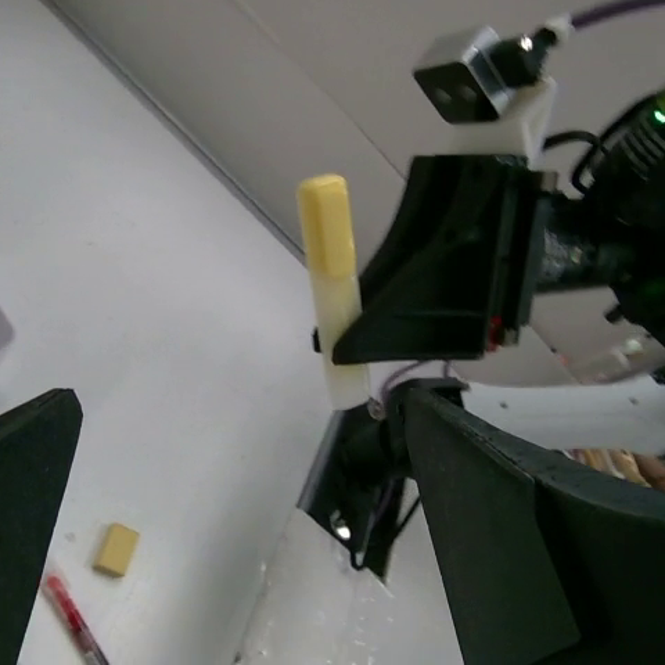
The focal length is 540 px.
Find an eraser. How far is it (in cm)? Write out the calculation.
Position in the image: (121, 541)
Opposite edges: (107, 574), (126, 527)
Span in the image = √((126 − 107)² + (574 − 527)²) = 51 px
Actual span ≈ 3.4 cm
Distance from the camera = focal length × actual span ÷ span in the image = 540 × 3.4 ÷ 51 = 36.0 cm
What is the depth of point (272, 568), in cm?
47.5
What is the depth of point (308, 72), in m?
0.68
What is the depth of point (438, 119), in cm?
65.3
